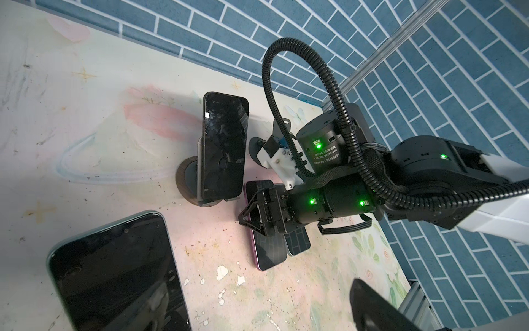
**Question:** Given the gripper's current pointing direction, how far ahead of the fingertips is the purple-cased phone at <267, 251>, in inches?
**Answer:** Roughly 7.5in.

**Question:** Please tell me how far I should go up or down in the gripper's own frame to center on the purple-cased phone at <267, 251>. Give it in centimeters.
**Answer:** The up/down offset of the purple-cased phone at <267, 251> from the tool axis, in the gripper's own frame, is 17.4cm down.

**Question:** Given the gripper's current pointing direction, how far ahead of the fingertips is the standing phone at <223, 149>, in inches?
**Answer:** Roughly 8.2in.

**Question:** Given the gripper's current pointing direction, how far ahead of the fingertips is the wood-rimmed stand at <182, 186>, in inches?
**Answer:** Roughly 8.5in.

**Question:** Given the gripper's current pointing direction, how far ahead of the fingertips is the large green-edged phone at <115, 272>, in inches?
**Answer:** Roughly 1.4in.

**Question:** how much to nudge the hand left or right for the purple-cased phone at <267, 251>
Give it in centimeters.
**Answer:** Approximately 2.3cm to the right.

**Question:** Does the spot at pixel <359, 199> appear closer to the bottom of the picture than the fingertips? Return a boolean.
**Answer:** False.

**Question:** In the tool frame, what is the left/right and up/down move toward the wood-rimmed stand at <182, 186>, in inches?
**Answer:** Aligning the claw with the wood-rimmed stand at <182, 186> in the gripper frame takes 4.8in to the left and 2.4in down.

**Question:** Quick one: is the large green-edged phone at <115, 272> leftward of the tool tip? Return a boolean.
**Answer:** True

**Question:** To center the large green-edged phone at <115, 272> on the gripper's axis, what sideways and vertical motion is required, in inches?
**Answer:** The gripper should go 4.1in to the left and 1.2in down.

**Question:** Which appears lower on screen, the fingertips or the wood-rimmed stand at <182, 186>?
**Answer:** In the picture, the fingertips appear lower than the wood-rimmed stand at <182, 186>.

